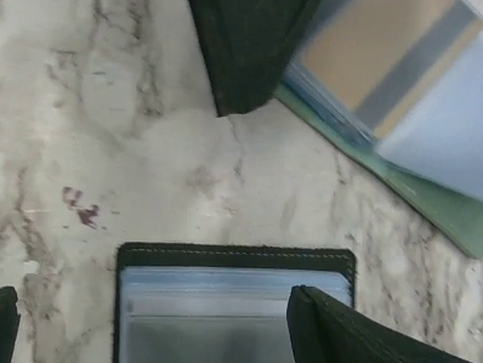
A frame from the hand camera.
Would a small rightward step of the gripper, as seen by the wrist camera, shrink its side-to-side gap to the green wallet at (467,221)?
yes

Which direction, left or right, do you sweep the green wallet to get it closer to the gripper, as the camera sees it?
left

